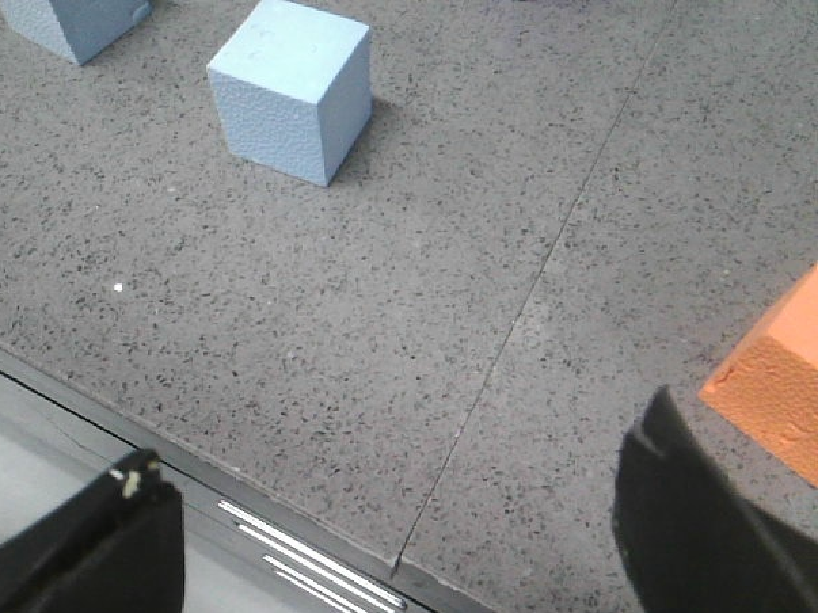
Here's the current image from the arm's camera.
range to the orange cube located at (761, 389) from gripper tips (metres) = 0.211
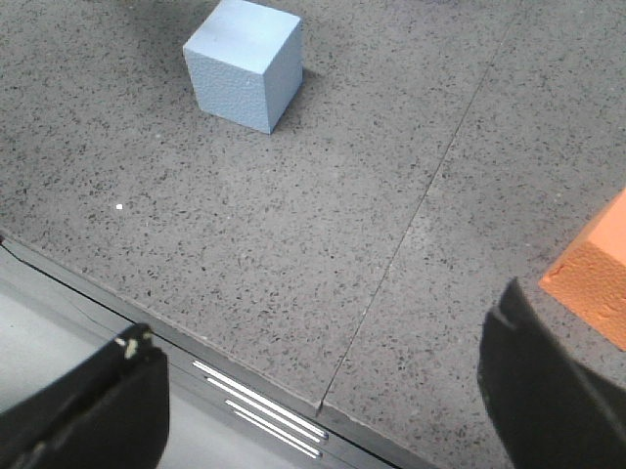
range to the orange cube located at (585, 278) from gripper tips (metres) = 0.208
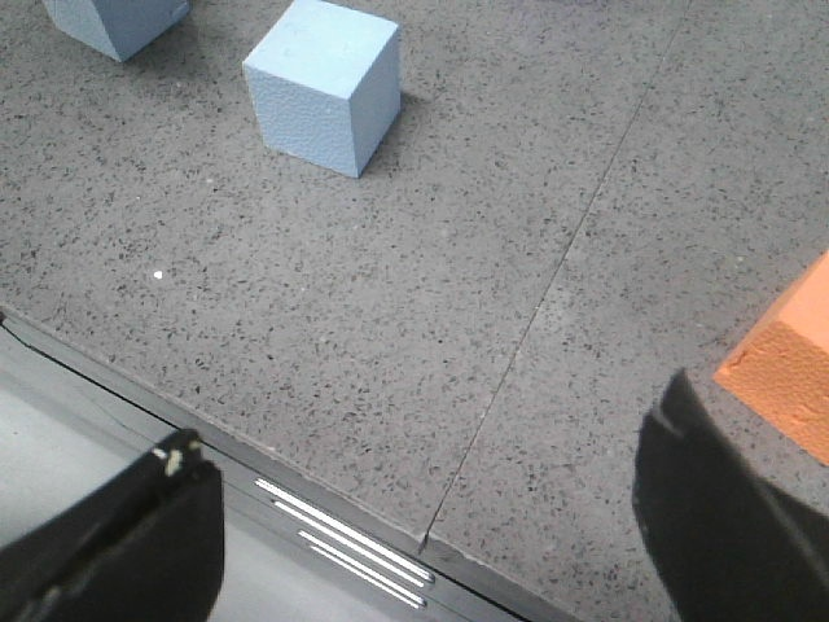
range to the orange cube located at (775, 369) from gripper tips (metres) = 0.208
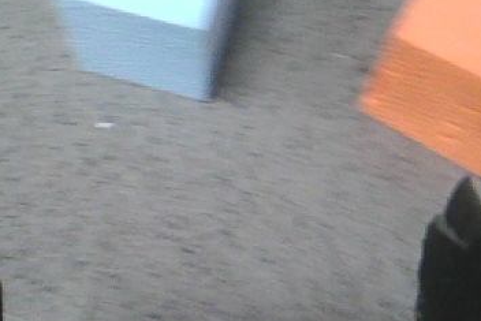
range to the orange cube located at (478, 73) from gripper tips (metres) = 0.157
